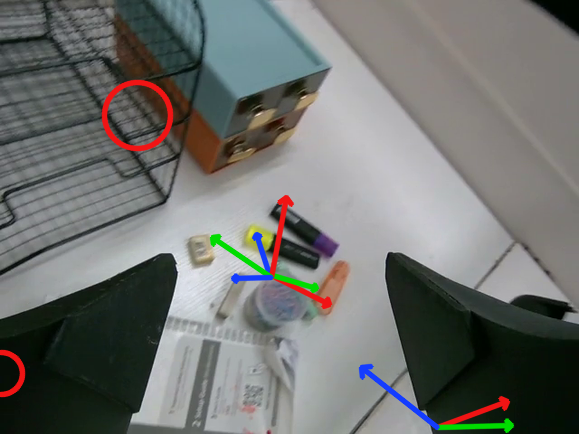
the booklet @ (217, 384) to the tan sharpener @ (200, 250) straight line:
149 millimetres.
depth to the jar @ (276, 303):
392 millimetres.
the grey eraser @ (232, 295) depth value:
412 millimetres.
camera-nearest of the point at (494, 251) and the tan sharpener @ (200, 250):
The tan sharpener @ (200, 250).
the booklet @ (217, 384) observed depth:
370 millimetres.
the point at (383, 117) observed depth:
711 millimetres.
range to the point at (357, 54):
786 millimetres.
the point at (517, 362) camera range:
63 millimetres.
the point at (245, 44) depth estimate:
415 millimetres.
